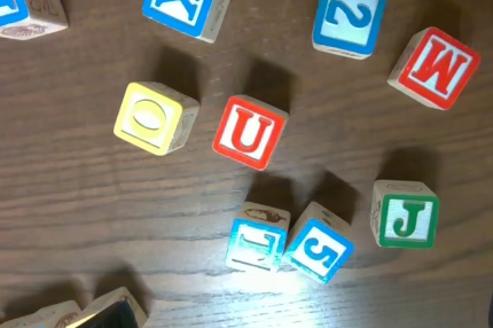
(1) If someone blew on the yellow cube at pixel (158,112) from the side facing away from the middle of the photo, which way would it drift in the image, left or right? Return JSON.
Solution: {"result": "right"}
(2) From the camera's view, is the claim 'the blue block at pixel (319,250) is not right of the blue cube at pixel (188,8)' mistaken? Return JSON.
Solution: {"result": "yes"}
(3) An arrow in the image starts at the blue cube at pixel (188,8) and ends at the blue block at pixel (319,250). Ignoring vertical movement, which way does it point, left or right? Return JSON.
Solution: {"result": "right"}
(4) If each object's y is its pixel distance from the top edge of the image, which is farther from zero, the yellow cube at pixel (158,112) or the blue block at pixel (319,250)? Return JSON.
Solution: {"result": "the blue block"}
(5) Rotate this image 180 degrees: would the yellow cube at pixel (158,112) then appear lower than the blue cube at pixel (188,8)? Return JSON.
Solution: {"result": "no"}
